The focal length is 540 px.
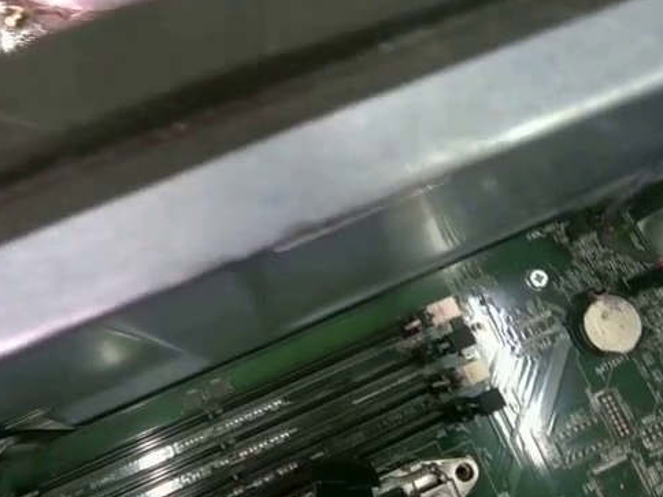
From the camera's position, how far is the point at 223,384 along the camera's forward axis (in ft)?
0.576

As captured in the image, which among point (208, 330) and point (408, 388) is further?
point (408, 388)

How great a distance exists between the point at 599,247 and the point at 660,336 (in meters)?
0.037

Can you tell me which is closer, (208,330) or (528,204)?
(208,330)

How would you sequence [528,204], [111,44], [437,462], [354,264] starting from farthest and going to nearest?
[437,462]
[528,204]
[354,264]
[111,44]

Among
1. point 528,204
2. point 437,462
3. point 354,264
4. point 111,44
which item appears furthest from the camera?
point 437,462

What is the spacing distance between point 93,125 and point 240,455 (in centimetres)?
15.6

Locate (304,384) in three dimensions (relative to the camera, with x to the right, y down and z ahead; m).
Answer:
(-0.009, 0.045, 0.177)

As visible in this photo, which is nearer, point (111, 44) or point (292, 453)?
point (111, 44)

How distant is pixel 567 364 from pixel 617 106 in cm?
16.6

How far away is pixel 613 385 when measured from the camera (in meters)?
0.185

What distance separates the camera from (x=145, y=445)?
16.9cm

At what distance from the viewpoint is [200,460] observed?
169mm

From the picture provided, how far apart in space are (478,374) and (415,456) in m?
0.035

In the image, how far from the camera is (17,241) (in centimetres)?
3.3

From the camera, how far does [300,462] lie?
171 millimetres

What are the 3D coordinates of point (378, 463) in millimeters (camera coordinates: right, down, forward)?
(15, 70, 173)

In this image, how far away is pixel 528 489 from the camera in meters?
0.174

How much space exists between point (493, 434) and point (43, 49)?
0.581ft

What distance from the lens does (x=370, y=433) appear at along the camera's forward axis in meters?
0.174

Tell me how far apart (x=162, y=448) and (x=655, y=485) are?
163 mm

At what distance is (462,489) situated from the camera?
0.564 feet

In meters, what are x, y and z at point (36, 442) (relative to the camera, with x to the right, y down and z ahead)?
(-0.094, 0.062, 0.165)
